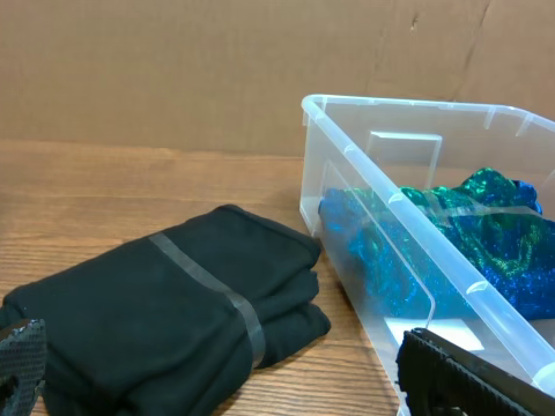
The sparkly blue garment at [528, 254] is fixed in place; which horizontal direction should the container at [384, 143] be shifted to reach it? Answer in JSON. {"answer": "right"}
Which direction on screen, down or up, brings the container at [384, 143] to the sparkly blue garment at [528, 254]? Answer in JSON. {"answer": "down"}
Does a forward move of 6 in leave the gripper's fingertips short of the container at [384, 143]? Answer in JSON. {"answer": true}
